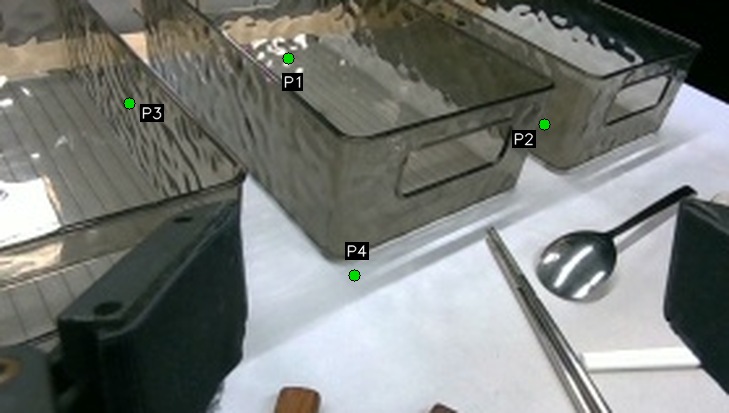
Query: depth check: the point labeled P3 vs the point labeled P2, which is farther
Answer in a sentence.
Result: Between the point labeled P3 and the point labeled P2, the one lying at greater depth is the point labeled P2.
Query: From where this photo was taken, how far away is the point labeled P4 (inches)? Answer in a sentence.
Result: Looking through the camera, the point labeled P4 is about 11.5 inches away.
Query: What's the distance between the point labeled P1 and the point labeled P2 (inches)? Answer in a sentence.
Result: Going straight from the point labeled P1 to the point labeled P2 covers 8.6 inches.
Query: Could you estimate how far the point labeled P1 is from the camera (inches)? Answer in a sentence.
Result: The estimated depth of the point labeled P1 from the camera is 18.7 inches.
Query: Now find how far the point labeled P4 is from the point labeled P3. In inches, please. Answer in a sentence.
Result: Going straight from the point labeled P3 to the point labeled P4 covers 6.0 inches.
